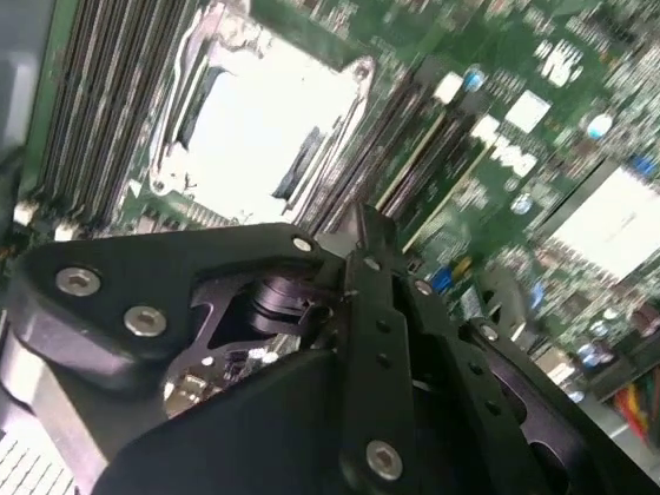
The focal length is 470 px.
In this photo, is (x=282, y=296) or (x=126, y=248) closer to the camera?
(x=126, y=248)

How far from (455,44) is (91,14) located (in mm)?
144

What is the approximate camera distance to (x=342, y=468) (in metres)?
0.061

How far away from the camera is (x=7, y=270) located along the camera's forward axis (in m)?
0.265

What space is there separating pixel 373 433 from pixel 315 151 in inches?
6.05

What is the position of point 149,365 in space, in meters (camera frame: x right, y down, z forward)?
(-0.027, 0.018, 0.069)

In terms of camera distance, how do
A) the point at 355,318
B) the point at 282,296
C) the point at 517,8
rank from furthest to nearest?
the point at 517,8 > the point at 282,296 > the point at 355,318

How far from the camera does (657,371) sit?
0.224 meters

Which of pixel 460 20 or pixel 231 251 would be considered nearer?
pixel 231 251

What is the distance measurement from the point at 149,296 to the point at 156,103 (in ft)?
0.494

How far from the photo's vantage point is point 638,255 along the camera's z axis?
8.14 inches

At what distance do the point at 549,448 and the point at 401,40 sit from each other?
5.93 inches

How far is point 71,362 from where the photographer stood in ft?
0.227

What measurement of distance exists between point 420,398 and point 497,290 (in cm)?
11.2

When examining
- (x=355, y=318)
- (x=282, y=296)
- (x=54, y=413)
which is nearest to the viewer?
(x=54, y=413)

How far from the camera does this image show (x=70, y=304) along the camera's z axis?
0.070 metres

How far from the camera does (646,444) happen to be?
0.710ft

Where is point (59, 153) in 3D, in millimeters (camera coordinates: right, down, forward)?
(-127, -44, 220)

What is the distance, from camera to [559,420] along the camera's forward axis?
99mm

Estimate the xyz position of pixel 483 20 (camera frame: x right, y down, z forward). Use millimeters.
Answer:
(58, -86, 176)

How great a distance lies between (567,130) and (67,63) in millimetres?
211

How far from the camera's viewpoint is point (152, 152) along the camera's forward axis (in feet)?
0.709

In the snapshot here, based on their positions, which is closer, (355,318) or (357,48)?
(355,318)
